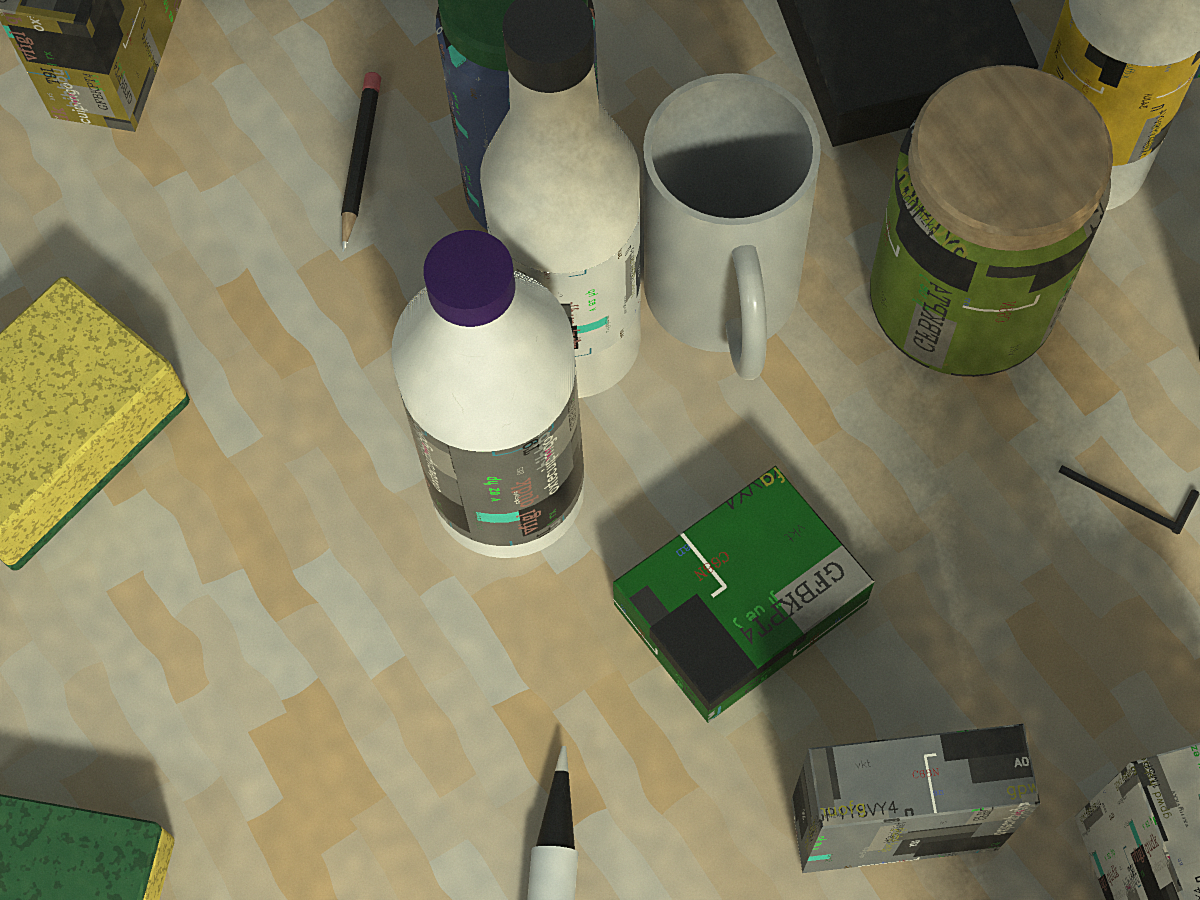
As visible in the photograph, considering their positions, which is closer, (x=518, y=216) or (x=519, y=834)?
(x=518, y=216)

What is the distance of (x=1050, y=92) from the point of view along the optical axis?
0.72 m

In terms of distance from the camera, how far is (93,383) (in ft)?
2.56

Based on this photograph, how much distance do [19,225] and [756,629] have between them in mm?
390

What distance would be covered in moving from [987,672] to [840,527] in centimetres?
8.6

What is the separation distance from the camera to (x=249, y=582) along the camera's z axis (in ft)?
2.58

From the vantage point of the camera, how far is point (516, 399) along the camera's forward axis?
25.88 inches

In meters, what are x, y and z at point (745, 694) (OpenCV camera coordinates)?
(0.059, 0.100, 0.760)

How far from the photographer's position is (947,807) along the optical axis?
25.76 inches

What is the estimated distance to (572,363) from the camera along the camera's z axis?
0.68 m

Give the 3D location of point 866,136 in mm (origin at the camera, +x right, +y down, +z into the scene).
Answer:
(123, -145, 861)

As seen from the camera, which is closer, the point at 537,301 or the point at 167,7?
the point at 537,301

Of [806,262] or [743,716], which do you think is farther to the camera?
[806,262]

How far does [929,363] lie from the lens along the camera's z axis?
807 mm

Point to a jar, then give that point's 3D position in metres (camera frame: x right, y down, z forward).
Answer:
(989,219), at (0.147, -0.087, 0.703)

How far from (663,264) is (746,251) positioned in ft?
0.17

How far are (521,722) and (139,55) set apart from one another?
1.179 feet

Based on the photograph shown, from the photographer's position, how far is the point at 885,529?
789 mm
